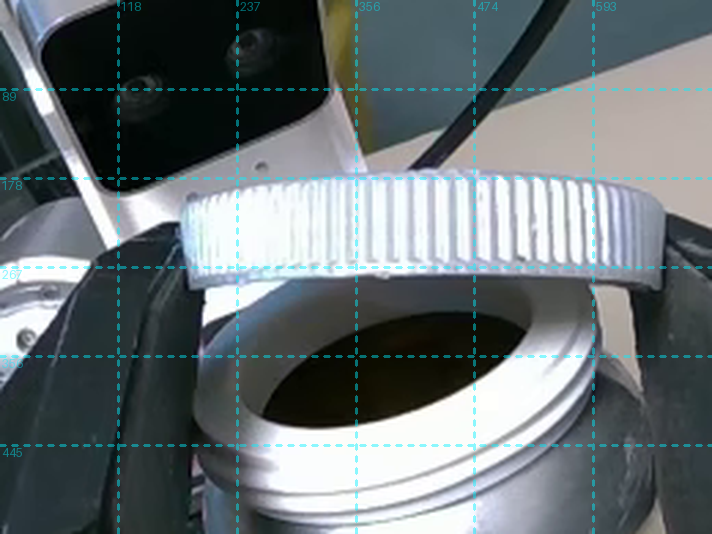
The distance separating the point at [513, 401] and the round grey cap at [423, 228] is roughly 2.2 cm.
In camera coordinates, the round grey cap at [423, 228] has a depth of 11.5 cm.
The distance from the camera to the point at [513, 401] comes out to 12.1 cm.
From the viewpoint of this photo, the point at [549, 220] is 11.7 cm away.
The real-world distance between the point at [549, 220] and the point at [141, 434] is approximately 4.9 cm.
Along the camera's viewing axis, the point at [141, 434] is 9.6 cm out.
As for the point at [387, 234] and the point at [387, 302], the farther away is the point at [387, 302].
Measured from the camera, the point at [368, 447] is 11.9 cm away.
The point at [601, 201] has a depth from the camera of 12.0 cm.
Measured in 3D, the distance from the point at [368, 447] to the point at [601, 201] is 3.7 cm.
